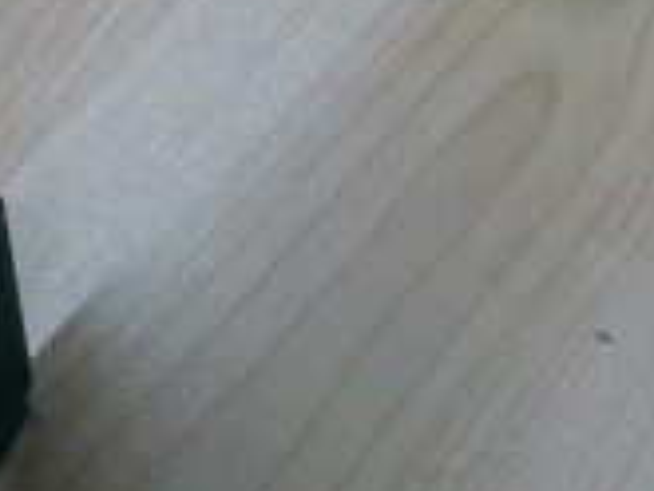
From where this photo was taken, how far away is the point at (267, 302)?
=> 10.1 centimetres, roughly.
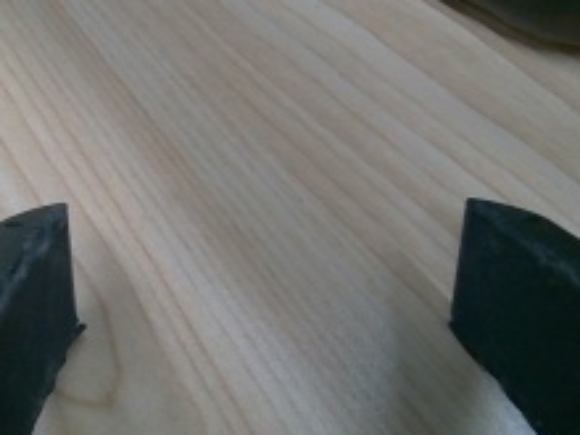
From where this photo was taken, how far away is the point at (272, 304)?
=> 10.7 centimetres, roughly.
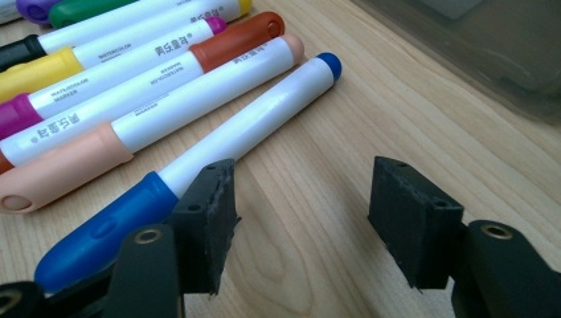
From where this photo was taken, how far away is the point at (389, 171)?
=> 8.0 centimetres, roughly.
